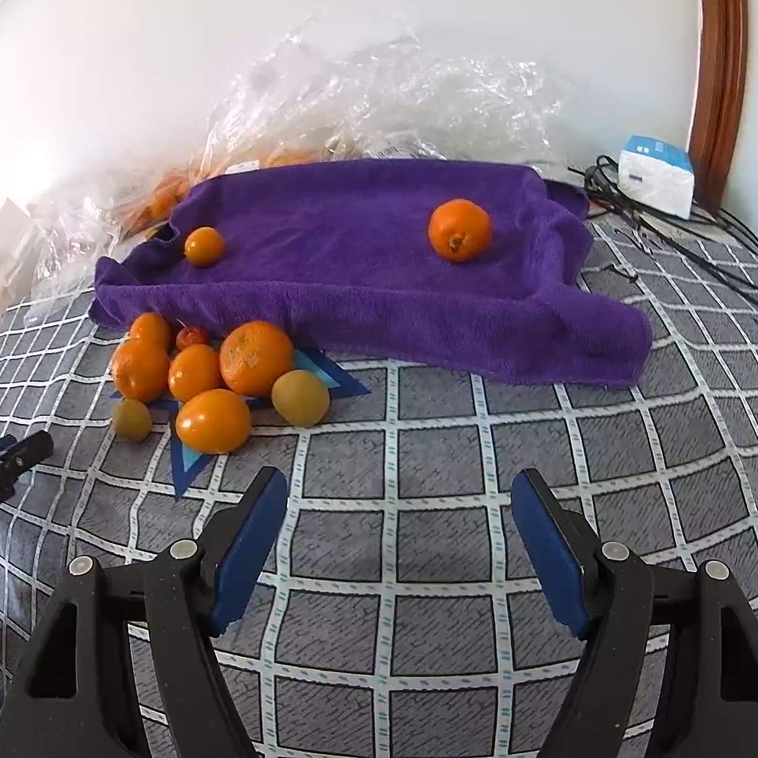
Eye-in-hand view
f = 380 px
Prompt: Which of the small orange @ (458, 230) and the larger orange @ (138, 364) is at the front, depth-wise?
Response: The larger orange.

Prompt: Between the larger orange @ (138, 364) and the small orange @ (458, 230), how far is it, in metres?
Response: 0.209 metres.

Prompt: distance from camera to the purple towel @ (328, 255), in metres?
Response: 0.269 metres.

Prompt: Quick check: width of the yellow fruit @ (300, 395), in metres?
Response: 0.027 metres.

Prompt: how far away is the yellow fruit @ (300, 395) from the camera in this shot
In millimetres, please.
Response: 172 millimetres.

